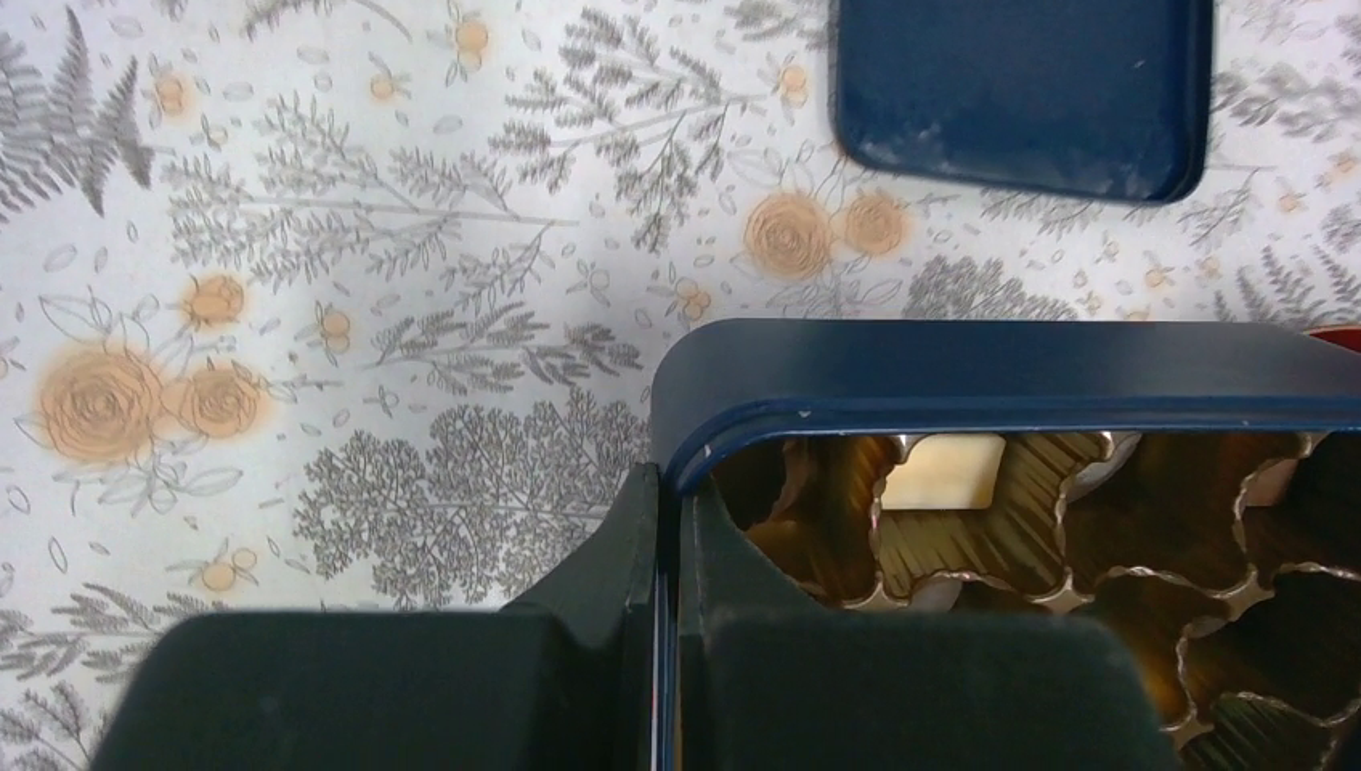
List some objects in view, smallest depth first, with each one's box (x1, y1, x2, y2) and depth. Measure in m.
- dark blue tin lid: [652, 320, 1361, 495]; 0.132 m
- gold plastic tray: [714, 432, 1361, 769]; 0.161 m
- cream rectangular piece: [881, 434, 1005, 511]; 0.173 m
- dark blue tin lid: [831, 0, 1213, 204]; 0.327 m

